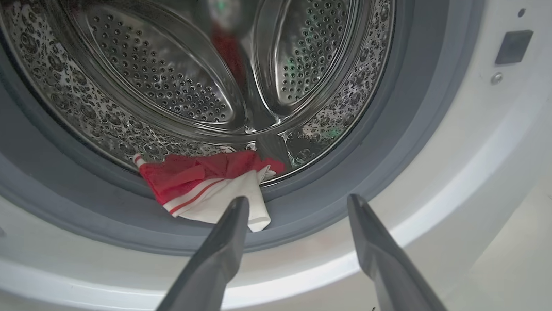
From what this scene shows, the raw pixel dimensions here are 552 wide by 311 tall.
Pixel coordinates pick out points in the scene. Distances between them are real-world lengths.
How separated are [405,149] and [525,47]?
3.57 inches

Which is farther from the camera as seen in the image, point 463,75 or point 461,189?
point 461,189

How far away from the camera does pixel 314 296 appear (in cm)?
27.8

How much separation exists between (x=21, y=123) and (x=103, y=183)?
6.7 cm

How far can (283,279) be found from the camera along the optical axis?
25.6cm

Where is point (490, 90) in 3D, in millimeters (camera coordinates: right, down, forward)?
(139, -42, 153)

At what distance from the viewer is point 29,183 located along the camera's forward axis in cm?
16.5

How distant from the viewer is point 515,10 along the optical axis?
122 mm

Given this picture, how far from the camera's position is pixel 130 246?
0.192m

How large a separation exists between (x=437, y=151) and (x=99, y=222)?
0.850 ft

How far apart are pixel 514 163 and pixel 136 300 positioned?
35.0cm

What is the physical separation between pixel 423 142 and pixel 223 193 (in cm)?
18.1

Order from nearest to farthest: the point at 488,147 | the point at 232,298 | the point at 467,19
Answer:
the point at 467,19 < the point at 488,147 < the point at 232,298

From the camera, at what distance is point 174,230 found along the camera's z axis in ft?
0.685

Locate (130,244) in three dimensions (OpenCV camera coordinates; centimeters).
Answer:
(-10.7, 6.6, 19.2)

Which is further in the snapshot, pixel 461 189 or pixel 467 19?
pixel 461 189

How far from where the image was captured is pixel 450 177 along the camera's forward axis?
0.190 metres

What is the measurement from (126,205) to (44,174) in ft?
0.191

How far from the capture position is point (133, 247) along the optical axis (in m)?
0.192

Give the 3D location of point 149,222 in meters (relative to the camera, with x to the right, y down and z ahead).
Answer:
(-0.101, 0.054, 0.208)

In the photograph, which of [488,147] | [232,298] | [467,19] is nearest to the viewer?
[467,19]

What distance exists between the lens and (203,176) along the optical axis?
0.271 m
